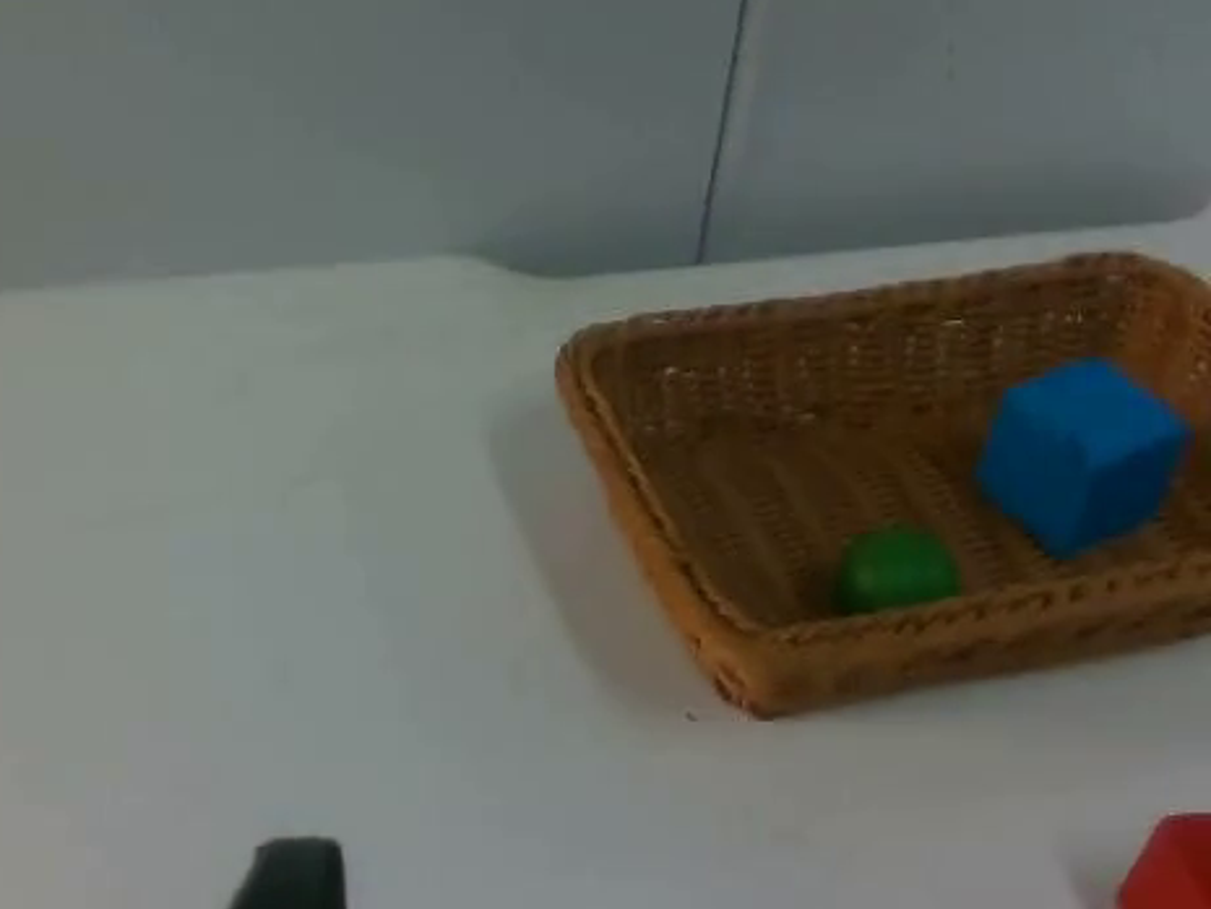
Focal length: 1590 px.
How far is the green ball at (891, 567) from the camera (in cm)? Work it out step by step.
Real size: about 4.0 cm
Endpoints: (839, 576), (952, 557)
Size in pixels = sqrt((952 - 839)^2 + (576 - 557)^2) = 115 px
Distance = focal length * real size / size in pixels = 1590 * 4.0 / 115 = 55.3 cm
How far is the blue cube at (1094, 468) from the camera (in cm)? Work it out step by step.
Real size: about 7.7 cm
Endpoints: (1009, 391), (1148, 516)
Size in pixels = sqrt((1148 - 1009)^2 + (516 - 391)^2) = 187 px
Distance = focal length * real size / size in pixels = 1590 * 7.7 / 187 = 65.5 cm
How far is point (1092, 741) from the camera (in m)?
0.588
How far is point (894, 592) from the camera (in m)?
0.573
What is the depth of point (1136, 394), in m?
0.622
